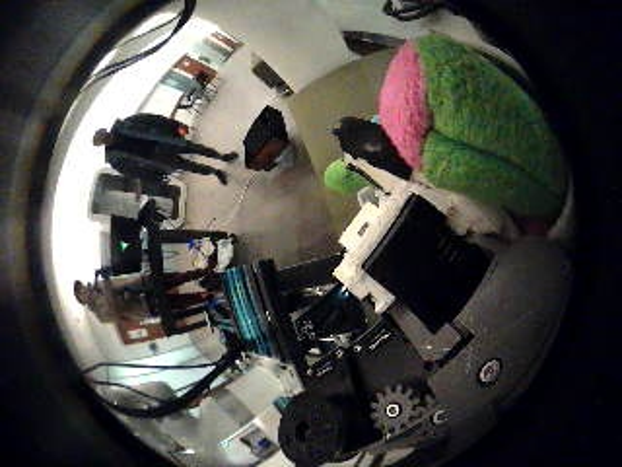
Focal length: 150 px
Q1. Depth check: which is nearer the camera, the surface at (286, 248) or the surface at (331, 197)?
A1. surface at (331, 197)

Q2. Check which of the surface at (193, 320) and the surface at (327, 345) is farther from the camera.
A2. surface at (193, 320)

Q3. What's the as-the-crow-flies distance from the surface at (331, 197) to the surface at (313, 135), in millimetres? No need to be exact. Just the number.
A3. 306

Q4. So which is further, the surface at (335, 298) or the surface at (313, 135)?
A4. surface at (313, 135)

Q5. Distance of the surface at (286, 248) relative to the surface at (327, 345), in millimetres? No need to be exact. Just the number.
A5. 773

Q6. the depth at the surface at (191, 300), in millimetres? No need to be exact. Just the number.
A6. 1237

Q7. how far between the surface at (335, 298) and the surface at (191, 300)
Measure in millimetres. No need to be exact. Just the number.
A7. 1690

